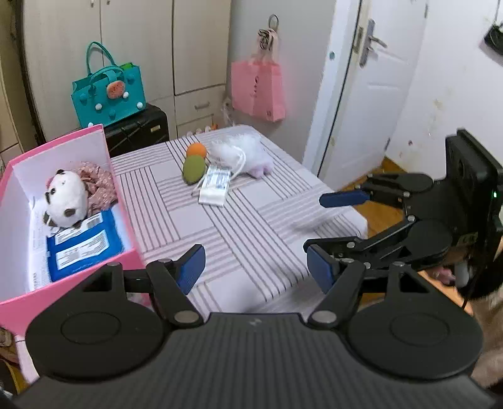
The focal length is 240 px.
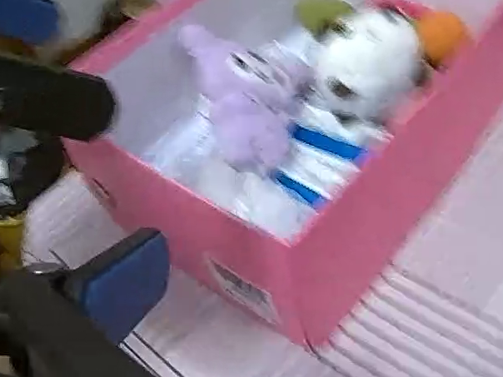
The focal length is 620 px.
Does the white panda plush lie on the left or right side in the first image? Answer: Left
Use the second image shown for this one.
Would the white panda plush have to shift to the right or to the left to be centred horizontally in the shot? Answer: Left
